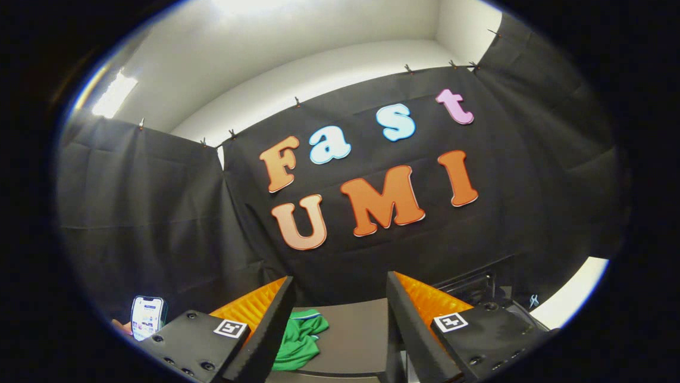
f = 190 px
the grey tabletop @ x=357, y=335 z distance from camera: 0.314 metres
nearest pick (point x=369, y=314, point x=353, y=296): point x=369, y=314
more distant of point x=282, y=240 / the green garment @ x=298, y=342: point x=282, y=240
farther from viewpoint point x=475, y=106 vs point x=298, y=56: point x=298, y=56
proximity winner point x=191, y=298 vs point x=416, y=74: point x=191, y=298
